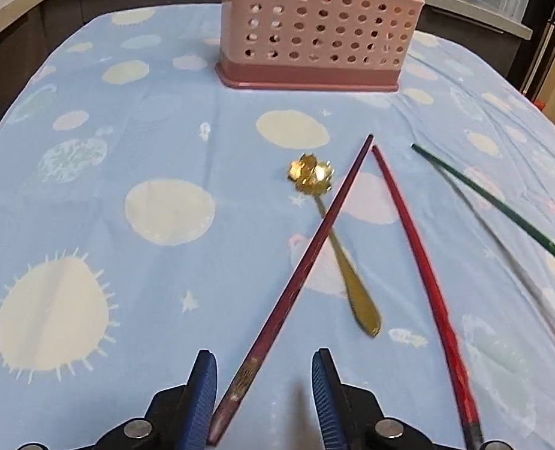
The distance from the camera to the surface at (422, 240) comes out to 209 millimeters.
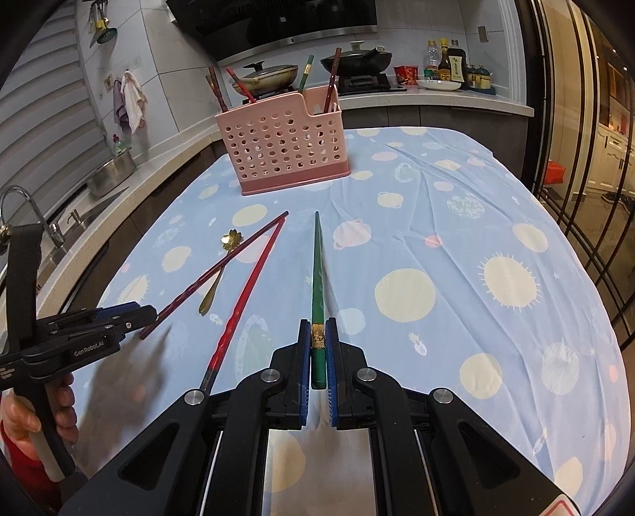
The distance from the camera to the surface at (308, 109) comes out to 338 millimeters.
